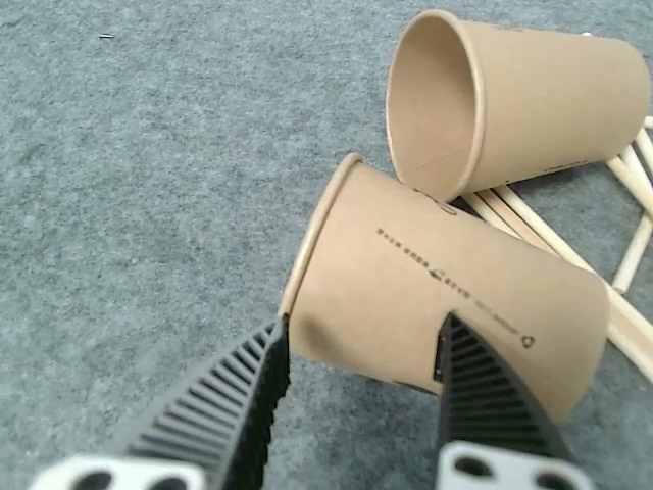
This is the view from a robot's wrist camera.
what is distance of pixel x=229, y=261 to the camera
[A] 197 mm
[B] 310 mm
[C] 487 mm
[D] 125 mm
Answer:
[A]
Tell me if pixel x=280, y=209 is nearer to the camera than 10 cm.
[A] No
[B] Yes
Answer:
[A]
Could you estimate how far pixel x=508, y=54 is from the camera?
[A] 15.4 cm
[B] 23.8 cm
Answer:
[A]
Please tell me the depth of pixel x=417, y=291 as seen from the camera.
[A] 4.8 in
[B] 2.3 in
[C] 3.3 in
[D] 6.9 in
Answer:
[A]
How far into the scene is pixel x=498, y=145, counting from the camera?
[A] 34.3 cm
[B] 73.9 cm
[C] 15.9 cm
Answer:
[C]
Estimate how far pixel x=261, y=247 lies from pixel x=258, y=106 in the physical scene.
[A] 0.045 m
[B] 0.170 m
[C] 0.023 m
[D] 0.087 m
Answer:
[D]
